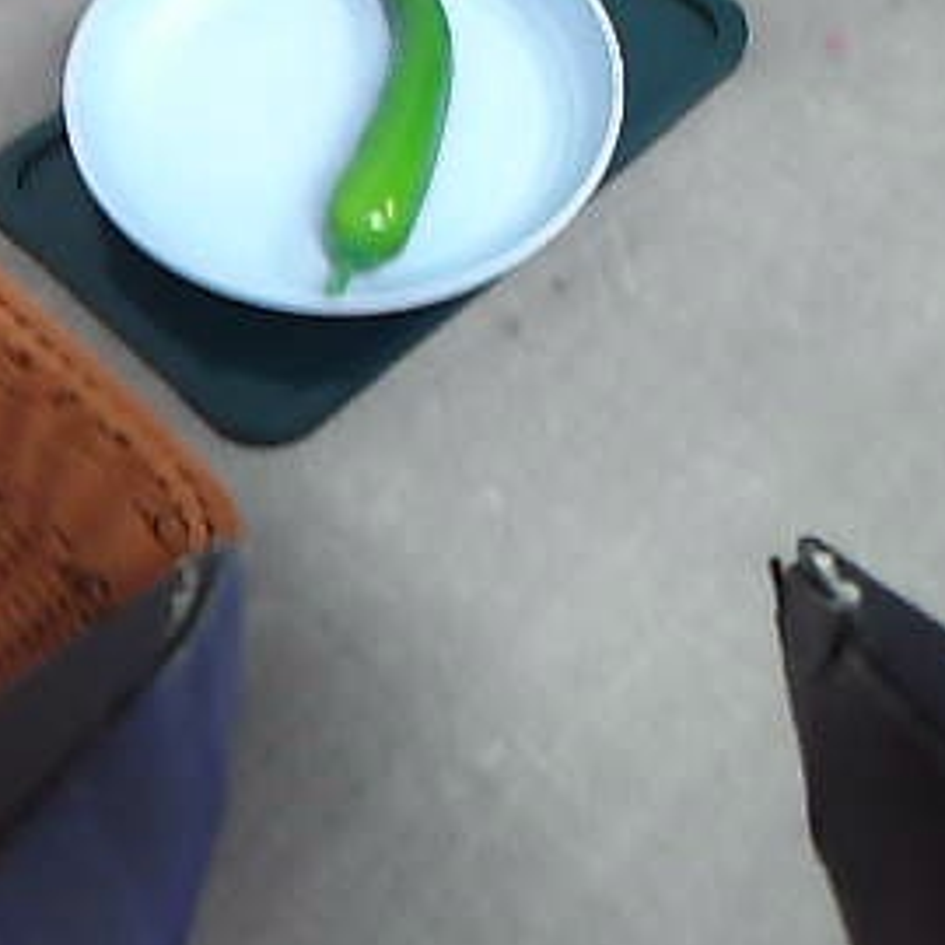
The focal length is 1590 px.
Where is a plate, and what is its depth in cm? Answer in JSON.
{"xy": [229, 54], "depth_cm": 61.8}
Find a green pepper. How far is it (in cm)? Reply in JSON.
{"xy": [376, 201], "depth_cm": 55.0}
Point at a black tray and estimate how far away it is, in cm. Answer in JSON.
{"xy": [267, 376], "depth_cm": 53.8}
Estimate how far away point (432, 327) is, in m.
0.552
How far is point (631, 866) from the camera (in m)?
0.456
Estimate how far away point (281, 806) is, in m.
0.462
